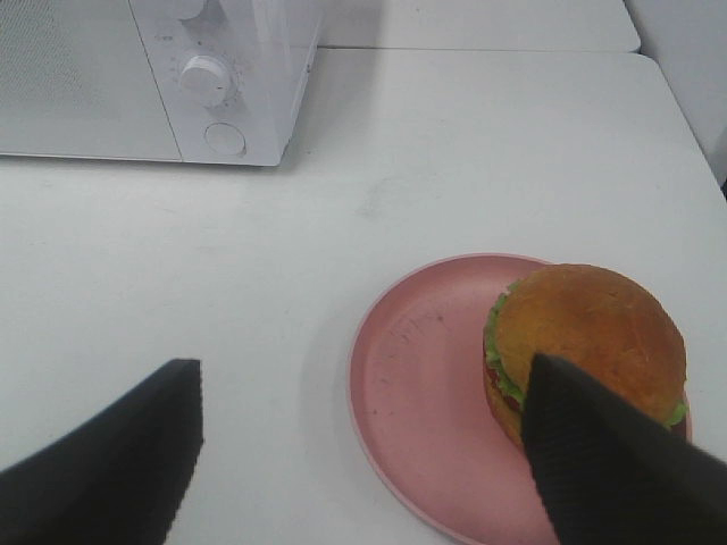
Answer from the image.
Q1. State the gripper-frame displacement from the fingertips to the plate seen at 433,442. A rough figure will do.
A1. 49 mm right, then 172 mm down, then 195 mm forward

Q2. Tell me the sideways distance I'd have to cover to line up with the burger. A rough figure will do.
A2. 122 mm right

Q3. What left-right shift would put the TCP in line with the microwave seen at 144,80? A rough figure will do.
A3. 172 mm left

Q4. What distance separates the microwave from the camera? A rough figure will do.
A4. 472 mm

